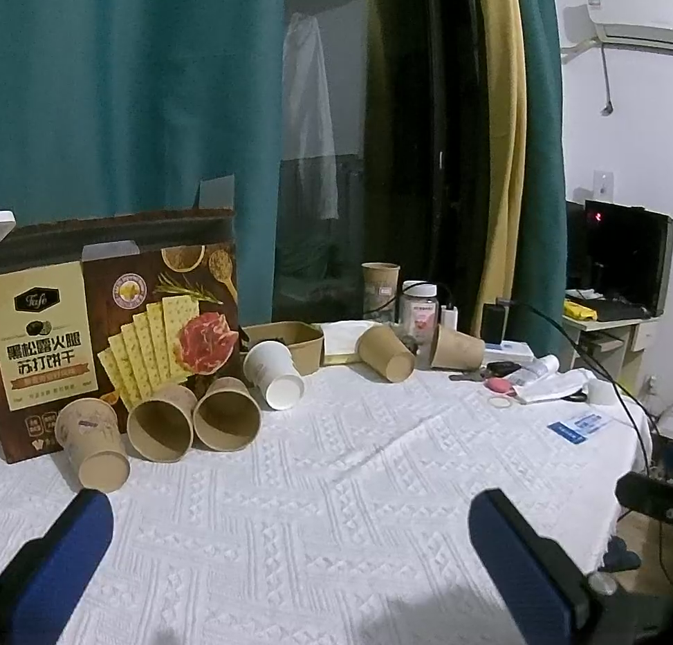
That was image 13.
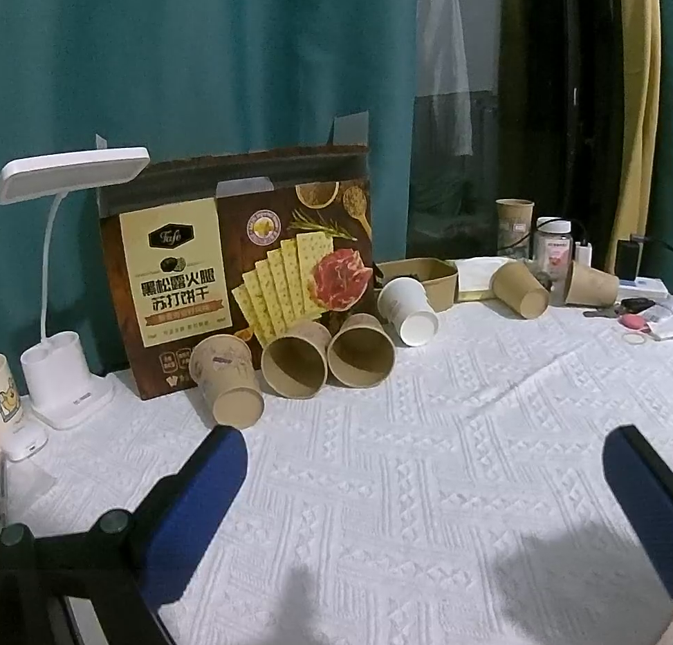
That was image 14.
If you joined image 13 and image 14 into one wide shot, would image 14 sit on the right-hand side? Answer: no
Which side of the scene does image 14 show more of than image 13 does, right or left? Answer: left
